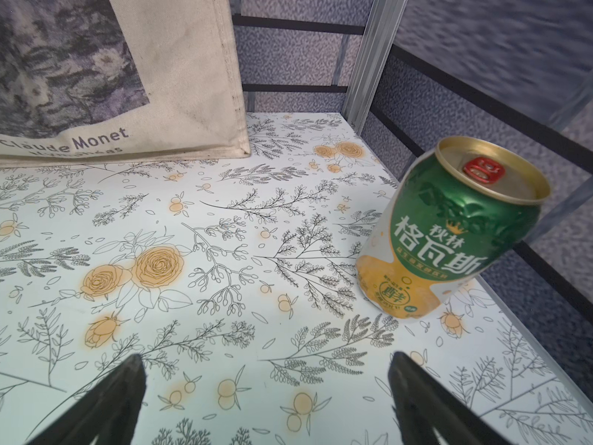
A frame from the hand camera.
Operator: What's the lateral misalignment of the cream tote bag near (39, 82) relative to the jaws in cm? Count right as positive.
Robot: -17.2
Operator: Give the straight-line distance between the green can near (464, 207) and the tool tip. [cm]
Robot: 11.7
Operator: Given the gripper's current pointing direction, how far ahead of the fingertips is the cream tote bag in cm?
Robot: 14.8
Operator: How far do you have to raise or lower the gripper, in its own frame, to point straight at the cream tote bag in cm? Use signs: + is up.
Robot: +9.3
